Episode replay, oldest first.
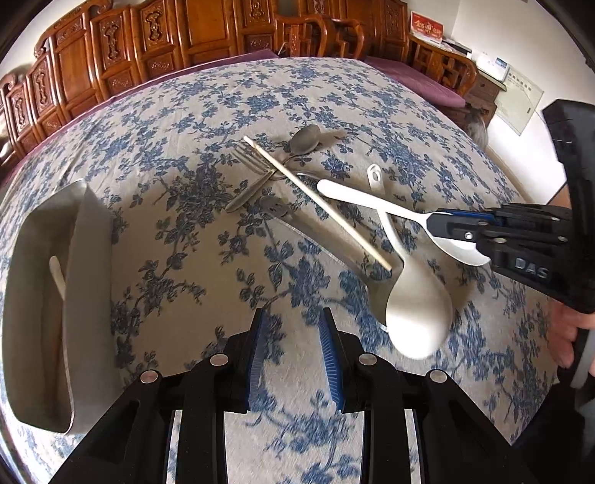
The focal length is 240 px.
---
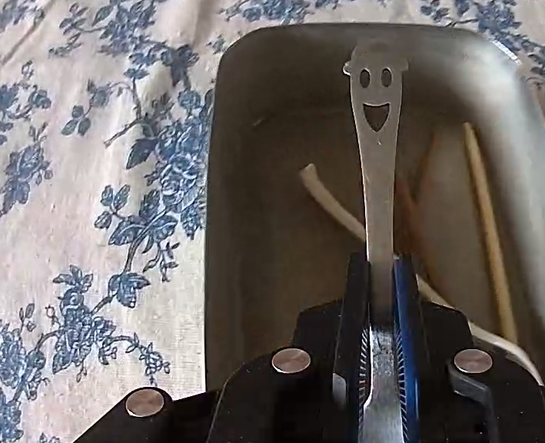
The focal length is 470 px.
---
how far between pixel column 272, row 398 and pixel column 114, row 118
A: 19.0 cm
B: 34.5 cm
A: 19.0 cm
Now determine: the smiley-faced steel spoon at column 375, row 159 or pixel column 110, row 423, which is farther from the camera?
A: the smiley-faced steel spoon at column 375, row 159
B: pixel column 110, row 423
A: the smiley-faced steel spoon at column 375, row 159
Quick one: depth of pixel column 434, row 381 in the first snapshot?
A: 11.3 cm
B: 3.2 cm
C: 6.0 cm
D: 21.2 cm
C: 6.0 cm
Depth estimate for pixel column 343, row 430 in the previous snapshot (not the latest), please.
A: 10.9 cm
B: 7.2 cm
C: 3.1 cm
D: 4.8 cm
A: 10.9 cm
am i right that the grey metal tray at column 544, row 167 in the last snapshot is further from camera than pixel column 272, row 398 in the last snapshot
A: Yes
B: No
A: Yes
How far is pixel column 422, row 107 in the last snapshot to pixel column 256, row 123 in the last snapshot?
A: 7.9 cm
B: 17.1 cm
A: 7.9 cm
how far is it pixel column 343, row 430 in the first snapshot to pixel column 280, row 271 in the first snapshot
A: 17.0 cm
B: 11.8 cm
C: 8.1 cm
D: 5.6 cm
B: 11.8 cm
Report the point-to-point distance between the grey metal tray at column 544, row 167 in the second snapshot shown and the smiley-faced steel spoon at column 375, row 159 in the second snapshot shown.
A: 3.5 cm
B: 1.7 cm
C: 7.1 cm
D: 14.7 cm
C: 7.1 cm
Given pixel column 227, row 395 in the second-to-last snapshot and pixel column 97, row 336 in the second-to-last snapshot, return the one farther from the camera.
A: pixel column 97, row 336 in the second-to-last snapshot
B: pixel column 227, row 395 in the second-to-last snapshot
A: pixel column 97, row 336 in the second-to-last snapshot
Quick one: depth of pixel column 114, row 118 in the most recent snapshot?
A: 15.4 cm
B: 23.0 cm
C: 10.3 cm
B: 23.0 cm
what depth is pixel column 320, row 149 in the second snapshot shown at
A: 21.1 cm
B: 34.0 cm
A: 21.1 cm
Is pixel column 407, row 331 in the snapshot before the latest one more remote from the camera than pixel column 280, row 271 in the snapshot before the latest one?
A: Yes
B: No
B: No
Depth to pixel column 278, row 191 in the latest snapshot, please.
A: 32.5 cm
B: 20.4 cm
B: 20.4 cm
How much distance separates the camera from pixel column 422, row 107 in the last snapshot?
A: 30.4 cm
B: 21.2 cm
B: 21.2 cm
